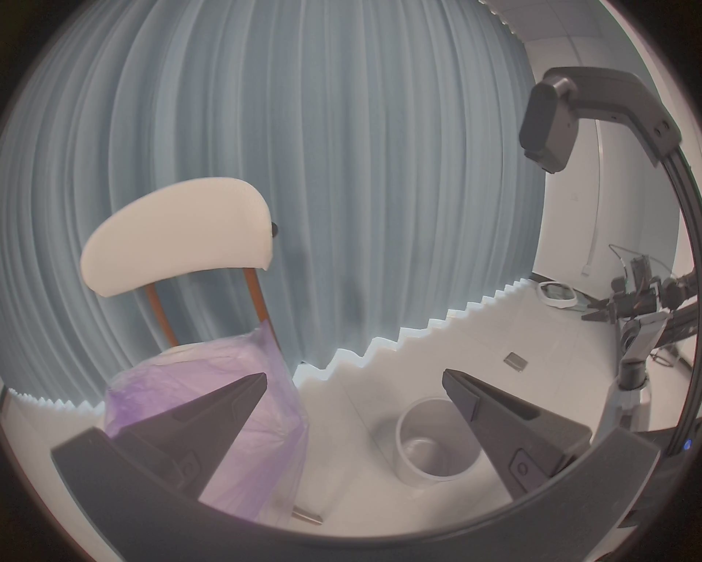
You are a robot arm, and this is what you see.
Say which is more distant from the camera: pixel <432, 341> or pixel <280, 269>. Pixel <432, 341>.
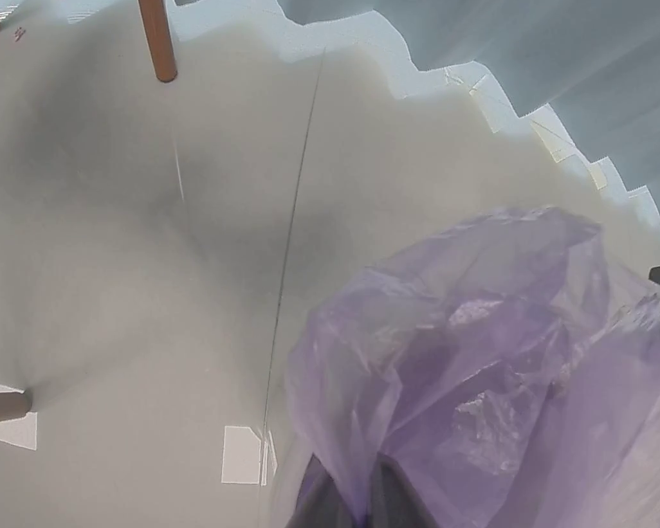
Say which is more distant from the camera: pixel <254, 109> or pixel <607, 207>. Pixel <607, 207>.
